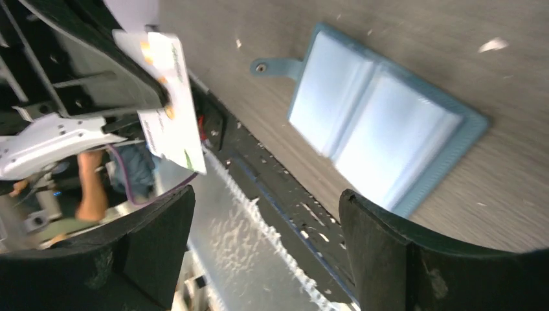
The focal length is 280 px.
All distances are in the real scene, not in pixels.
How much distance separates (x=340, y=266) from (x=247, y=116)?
0.221m

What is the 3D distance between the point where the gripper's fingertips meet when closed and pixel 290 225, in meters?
0.218

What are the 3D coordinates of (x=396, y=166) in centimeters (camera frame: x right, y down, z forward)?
(9.3, 0.6, 20.7)

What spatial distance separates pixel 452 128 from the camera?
0.566 feet

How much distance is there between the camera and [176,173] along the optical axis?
72.9 cm

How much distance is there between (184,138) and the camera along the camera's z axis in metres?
0.173

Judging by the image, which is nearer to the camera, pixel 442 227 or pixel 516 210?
pixel 516 210

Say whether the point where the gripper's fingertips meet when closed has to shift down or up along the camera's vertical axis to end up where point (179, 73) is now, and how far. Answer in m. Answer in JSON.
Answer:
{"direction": "up", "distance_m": 0.064}

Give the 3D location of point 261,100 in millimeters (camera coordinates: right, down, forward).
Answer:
(-11, -73, 349)

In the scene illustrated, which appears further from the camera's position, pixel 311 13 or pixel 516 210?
pixel 311 13

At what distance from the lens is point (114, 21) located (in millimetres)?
179

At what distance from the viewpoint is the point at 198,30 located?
1.448 ft

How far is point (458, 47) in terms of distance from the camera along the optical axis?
0.168 metres

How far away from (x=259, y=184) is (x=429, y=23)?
280 mm

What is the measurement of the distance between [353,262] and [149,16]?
27.12 inches

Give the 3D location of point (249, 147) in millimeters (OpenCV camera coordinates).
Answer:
(-31, -17, 399)

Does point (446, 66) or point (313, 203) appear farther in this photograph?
point (313, 203)

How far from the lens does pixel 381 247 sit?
0.092 metres

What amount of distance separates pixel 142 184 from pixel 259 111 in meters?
0.788

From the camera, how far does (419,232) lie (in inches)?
3.30

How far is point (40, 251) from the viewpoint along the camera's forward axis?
64mm

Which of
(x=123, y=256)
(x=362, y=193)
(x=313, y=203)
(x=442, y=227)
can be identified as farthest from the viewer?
(x=313, y=203)

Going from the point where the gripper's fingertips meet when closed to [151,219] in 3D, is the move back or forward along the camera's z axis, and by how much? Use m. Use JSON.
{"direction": "back", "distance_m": 0.053}

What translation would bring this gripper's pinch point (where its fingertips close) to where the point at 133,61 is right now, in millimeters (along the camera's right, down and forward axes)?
(-77, -75, 13)

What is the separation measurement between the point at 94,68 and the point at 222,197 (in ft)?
1.198

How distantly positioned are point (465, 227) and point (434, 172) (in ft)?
0.140

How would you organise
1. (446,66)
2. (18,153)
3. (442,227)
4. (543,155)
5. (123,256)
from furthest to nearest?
(18,153) → (442,227) → (446,66) → (543,155) → (123,256)
